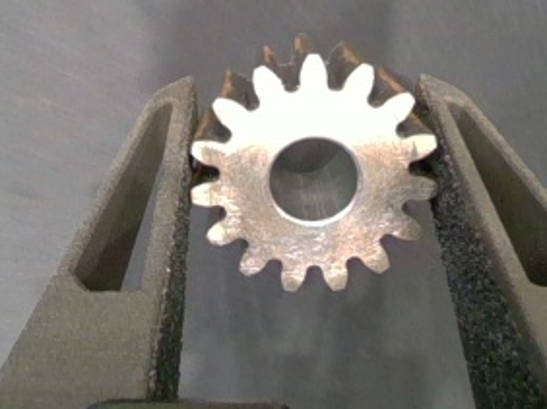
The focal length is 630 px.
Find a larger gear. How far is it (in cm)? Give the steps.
Location: (317, 183)
Edge pixels: (260, 270), (372, 66)
Apparent size = √((372 - 260)² + (270 - 66)²) = 233 px
True size ≈ 4.1 cm
Distance = focal length × true size / apparent size = 630 × 4.1 / 233 = 11.1 cm
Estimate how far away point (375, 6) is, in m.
0.151
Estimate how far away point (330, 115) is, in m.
0.100
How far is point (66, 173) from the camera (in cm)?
16.1
